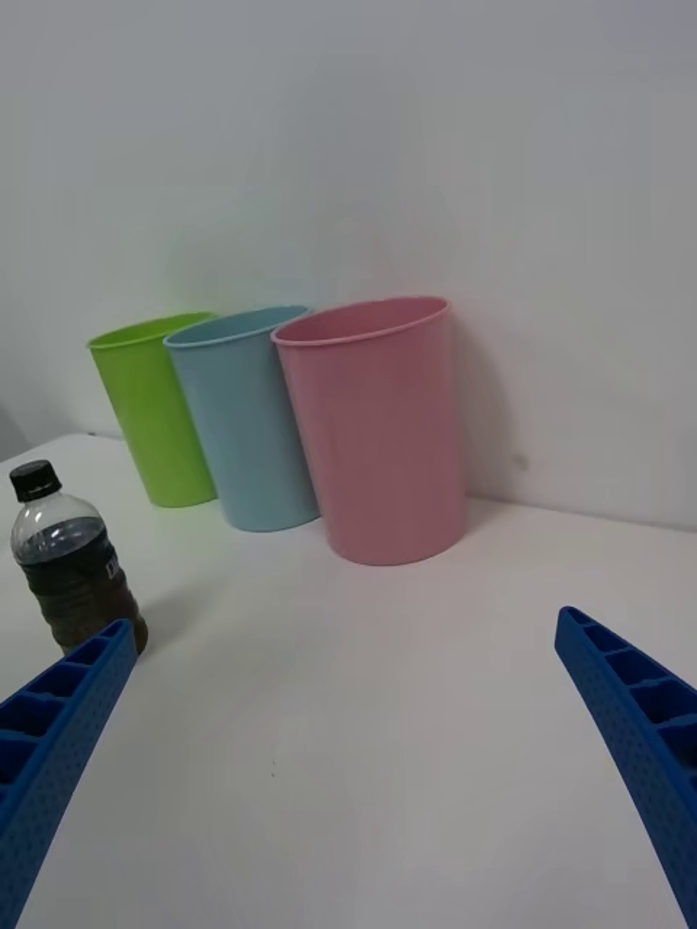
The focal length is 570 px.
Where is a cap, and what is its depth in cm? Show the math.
Position in the image: (28, 482)
Opposite edges: (28, 463), (41, 497)
Apparent span = sqrt((41 - 28)^2 + (497 - 463)^2) = 36 px
Physical span: about 2.8 cm
Depth = focal length * physical span / apparent span = 570 * 2.8 / 36 = 44.3 cm
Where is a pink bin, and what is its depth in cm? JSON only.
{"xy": [376, 411], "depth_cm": 47.4}
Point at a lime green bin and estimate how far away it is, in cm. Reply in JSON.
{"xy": [137, 372], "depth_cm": 66.3}
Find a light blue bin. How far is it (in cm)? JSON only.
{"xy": [235, 392], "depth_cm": 57.2}
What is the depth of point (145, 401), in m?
0.681
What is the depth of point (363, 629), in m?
0.468
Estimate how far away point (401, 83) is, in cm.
49.1
